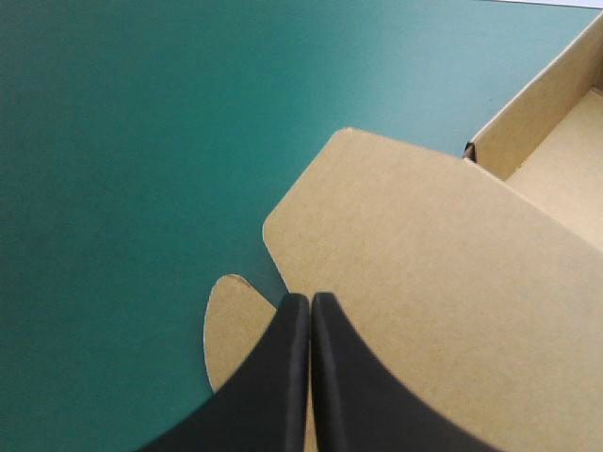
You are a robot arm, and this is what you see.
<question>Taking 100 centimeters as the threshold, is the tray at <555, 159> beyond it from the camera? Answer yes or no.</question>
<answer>No</answer>
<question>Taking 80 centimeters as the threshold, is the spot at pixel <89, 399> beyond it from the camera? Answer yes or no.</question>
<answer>No</answer>
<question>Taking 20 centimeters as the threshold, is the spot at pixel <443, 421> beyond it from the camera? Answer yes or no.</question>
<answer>No</answer>
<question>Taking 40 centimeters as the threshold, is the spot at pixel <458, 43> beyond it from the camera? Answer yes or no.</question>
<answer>Yes</answer>
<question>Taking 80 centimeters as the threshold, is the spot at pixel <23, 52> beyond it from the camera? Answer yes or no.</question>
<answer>No</answer>
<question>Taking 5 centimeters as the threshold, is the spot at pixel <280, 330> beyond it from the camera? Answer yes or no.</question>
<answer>Yes</answer>
